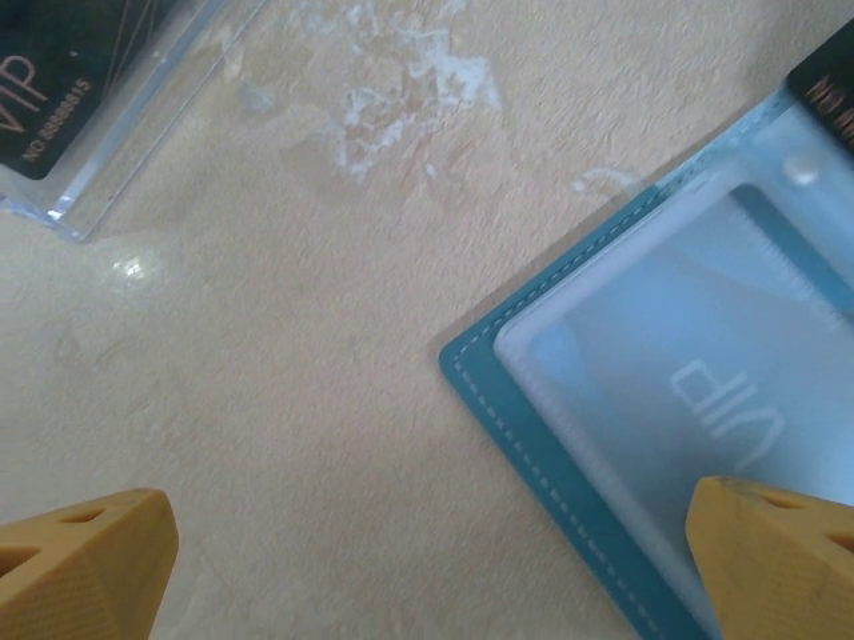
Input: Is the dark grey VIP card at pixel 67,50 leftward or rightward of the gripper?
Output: left
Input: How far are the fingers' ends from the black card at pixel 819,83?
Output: about 11.0 centimeters
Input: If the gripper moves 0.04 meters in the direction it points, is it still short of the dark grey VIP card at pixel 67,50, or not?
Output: yes
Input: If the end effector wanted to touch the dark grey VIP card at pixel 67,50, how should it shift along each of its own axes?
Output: left 8.5 centimeters, up 7.5 centimeters, forward 6.6 centimeters
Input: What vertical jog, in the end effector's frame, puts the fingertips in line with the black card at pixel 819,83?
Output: up 6.9 centimeters
